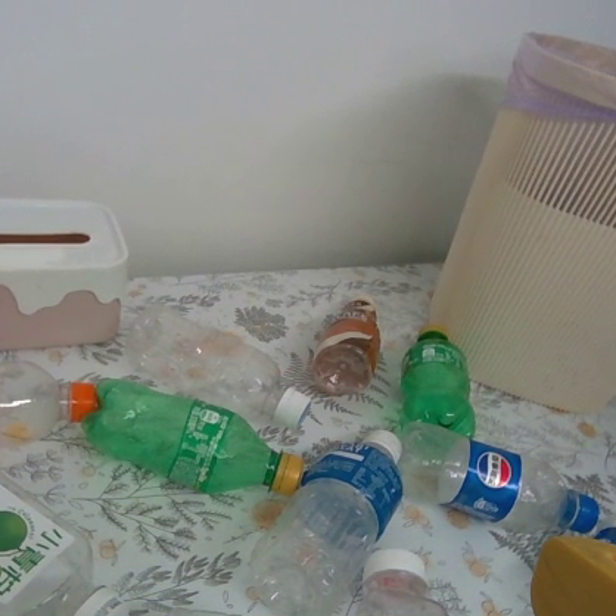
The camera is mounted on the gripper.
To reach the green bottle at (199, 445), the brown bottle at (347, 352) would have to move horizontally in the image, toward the left.
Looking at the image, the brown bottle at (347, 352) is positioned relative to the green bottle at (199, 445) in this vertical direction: up.
